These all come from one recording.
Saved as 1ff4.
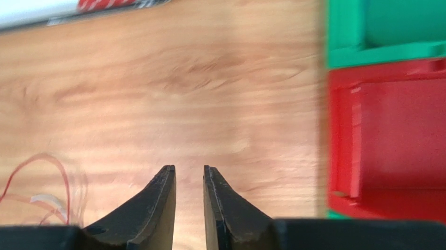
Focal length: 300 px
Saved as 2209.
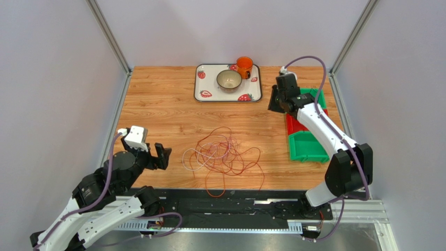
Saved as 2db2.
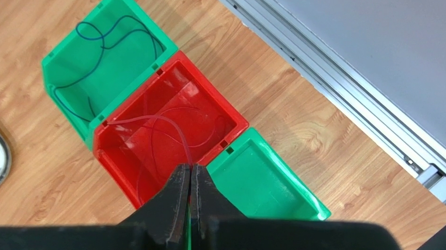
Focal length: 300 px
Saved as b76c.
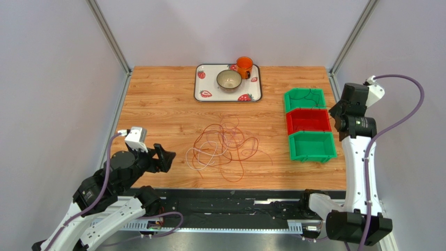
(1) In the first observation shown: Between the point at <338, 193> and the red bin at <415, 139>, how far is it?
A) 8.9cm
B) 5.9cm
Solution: A
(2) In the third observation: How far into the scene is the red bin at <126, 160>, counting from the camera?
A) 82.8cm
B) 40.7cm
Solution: B
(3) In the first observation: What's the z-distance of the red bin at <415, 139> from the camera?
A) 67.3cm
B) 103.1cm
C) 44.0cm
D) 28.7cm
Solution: D
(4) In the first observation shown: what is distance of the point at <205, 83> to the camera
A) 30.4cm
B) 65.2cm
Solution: A
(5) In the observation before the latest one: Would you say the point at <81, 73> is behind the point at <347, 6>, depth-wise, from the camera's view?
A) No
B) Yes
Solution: B
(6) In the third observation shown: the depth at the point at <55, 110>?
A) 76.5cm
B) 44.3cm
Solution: B
